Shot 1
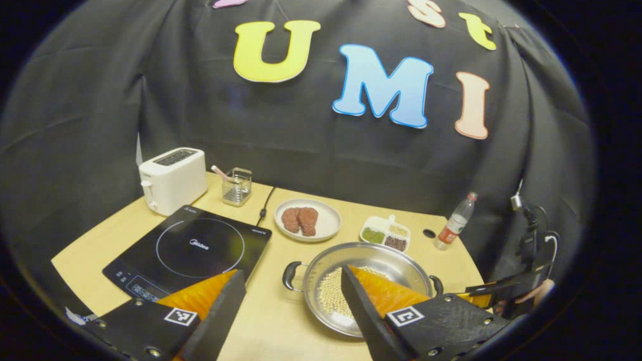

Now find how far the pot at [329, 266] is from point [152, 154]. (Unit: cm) 108.7 cm
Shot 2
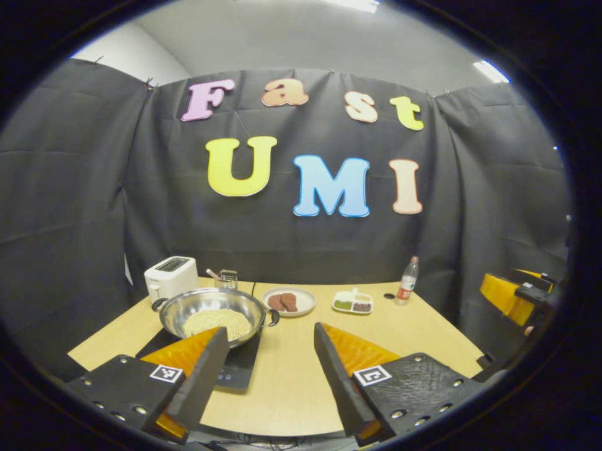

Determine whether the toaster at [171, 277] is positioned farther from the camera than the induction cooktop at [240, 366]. yes
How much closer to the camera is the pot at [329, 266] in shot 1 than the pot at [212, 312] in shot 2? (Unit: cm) 8.5 cm
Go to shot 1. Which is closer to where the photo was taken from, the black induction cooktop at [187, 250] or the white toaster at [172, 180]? the black induction cooktop
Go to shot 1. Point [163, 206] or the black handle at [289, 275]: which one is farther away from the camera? point [163, 206]
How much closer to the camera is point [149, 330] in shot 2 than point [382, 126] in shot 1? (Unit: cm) 33.1 cm
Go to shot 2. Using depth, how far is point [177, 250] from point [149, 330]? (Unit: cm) 59.4 cm
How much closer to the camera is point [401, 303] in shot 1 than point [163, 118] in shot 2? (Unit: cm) 73.5 cm
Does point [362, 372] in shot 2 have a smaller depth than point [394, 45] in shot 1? yes
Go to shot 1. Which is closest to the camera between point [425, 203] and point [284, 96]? point [284, 96]
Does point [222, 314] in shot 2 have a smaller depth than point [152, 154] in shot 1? yes
